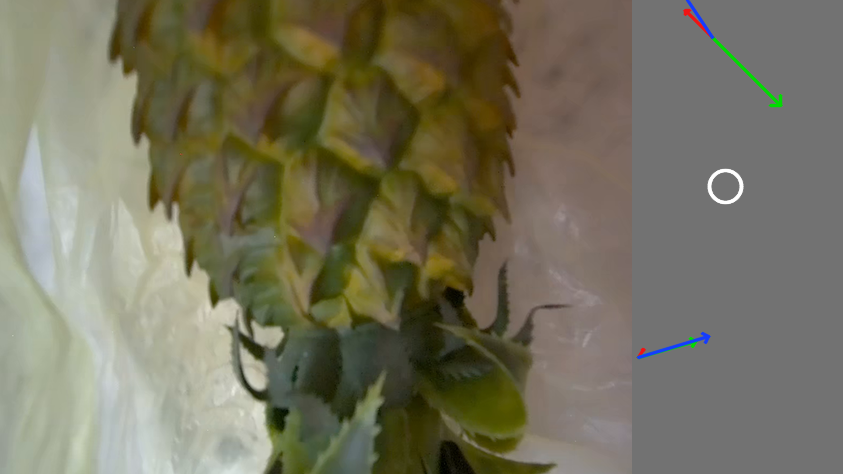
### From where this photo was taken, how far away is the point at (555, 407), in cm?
Around 12.9 cm.

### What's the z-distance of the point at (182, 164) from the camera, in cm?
Maybe 8.0 cm.

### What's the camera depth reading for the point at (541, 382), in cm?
Roughly 13.1 cm.

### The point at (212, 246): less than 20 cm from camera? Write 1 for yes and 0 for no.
1

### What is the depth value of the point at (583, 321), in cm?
12.7 cm from the camera.

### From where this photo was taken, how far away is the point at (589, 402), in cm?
Looks like 12.6 cm.

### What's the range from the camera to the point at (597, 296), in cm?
It's about 12.6 cm away.

